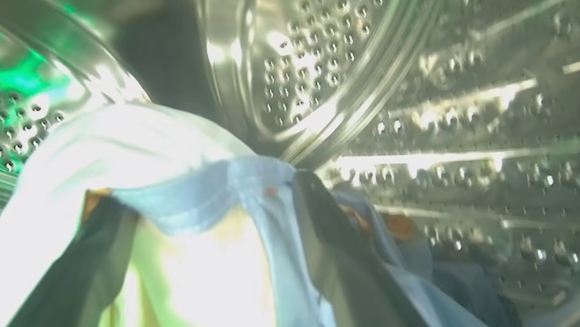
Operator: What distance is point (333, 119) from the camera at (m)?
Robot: About 0.372 m.
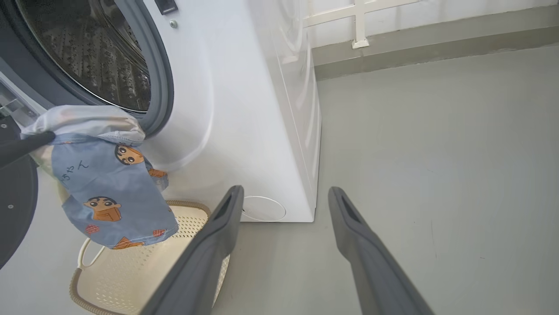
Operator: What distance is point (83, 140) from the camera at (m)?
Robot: About 0.265 m.
